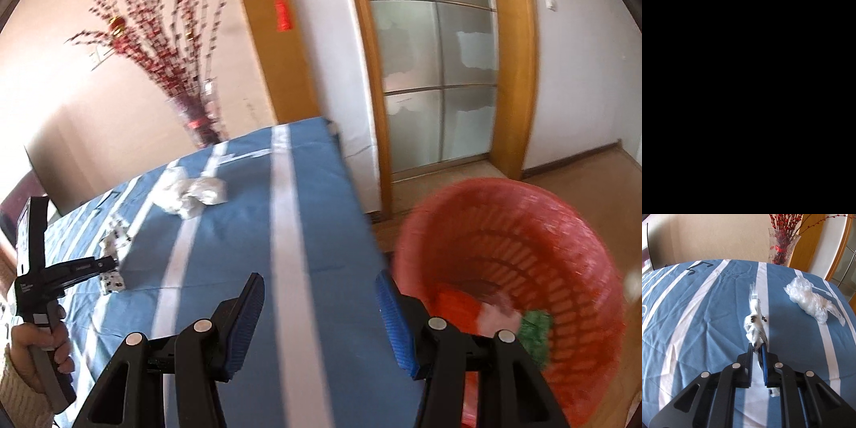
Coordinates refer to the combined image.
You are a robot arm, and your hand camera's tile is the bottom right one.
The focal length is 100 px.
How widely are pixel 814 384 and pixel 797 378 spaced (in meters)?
0.017

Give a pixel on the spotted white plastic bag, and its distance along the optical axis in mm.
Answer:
(755, 324), 118 mm

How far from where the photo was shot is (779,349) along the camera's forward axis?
0.137m

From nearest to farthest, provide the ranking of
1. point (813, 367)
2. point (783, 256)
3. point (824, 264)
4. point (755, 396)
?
point (755, 396), point (813, 367), point (783, 256), point (824, 264)

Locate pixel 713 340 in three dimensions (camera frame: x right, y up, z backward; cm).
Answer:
(-5.2, -2.8, -13.9)

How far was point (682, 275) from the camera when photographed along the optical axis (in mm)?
257

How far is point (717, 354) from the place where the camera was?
0.127 metres

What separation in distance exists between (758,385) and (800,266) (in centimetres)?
80.7

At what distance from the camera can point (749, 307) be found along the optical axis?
183 millimetres

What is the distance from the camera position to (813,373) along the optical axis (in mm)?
61

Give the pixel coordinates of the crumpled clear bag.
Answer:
(809, 300)

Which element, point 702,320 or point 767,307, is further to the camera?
point 767,307

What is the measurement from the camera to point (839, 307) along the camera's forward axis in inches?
8.45

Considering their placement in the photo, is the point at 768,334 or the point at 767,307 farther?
the point at 767,307

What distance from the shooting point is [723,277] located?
24.3 centimetres

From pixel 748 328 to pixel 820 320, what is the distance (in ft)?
0.489

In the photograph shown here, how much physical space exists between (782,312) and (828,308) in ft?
0.338

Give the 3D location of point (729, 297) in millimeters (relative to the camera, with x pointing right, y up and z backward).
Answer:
(-40, 47, -196)

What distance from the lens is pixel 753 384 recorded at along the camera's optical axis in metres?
0.106

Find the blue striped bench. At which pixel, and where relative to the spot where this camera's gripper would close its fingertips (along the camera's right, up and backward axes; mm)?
[695, 319], offset (-103, 38, -29)
